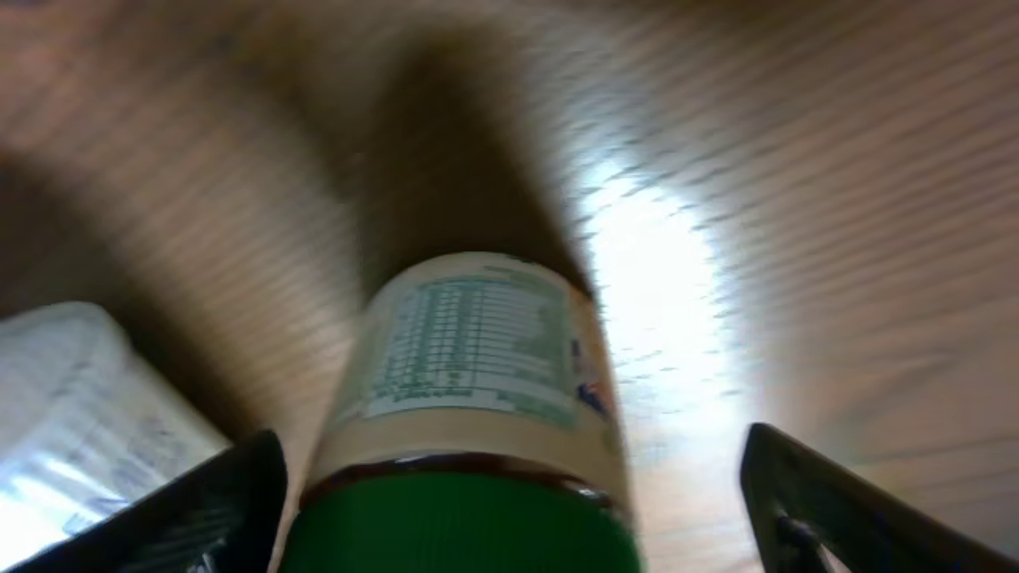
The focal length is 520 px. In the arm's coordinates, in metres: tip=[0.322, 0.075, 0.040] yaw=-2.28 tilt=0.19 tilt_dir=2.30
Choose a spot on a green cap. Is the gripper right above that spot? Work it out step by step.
Green cap: pixel (437, 522)
Going straight down, the gripper lands at: (510, 299)
Error right in the picture ~ -0.010 m
Error up in the picture ~ 0.013 m, ignoring height (the point only appears below the landing spot because of the viewpoint)
Picture right, in the arm's axes = (cos(yaw), sin(yaw)) = (cos(-2.28), sin(-2.28)) = (-0.651, -0.759)
Picture up, in the arm's axes = (-sin(yaw), cos(yaw)) = (0.759, -0.651)
Move = error right * picture right + error up * picture up = -0.010 * (-0.651, -0.759) + 0.013 * (0.759, -0.651) = (0.016, -0.001) m
New position = tip + move = (0.322, 0.075) + (0.016, -0.001) = (0.338, 0.074) m
Length of the move = sqrt(0.016**2 + (-0.001)**2) = 0.016 m
Lined up (within 0.02 m)? 0.016 < 0.02, so yes
